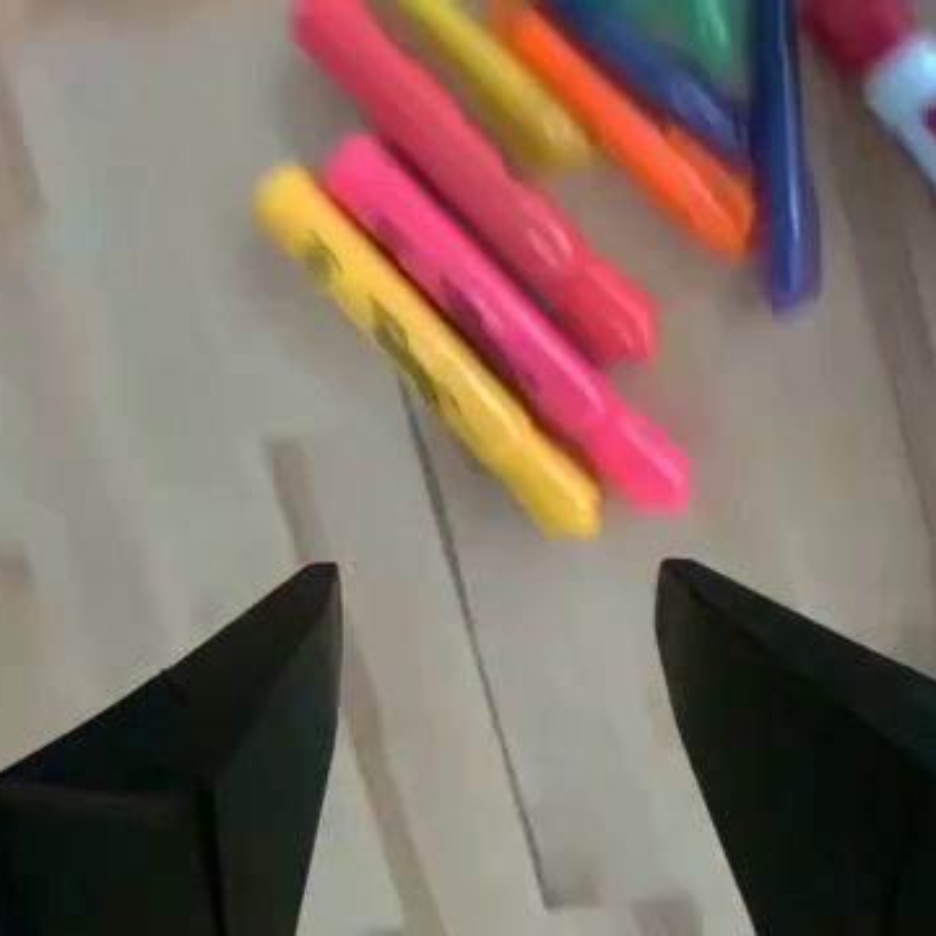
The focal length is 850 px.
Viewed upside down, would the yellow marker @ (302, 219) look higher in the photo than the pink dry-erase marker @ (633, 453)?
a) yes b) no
b
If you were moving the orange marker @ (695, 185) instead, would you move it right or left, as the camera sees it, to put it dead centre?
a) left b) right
a
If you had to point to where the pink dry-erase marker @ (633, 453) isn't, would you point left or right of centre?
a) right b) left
b
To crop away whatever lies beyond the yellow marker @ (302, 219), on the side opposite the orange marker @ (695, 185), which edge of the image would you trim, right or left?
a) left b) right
a
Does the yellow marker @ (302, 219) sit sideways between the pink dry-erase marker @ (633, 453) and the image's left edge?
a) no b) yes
b
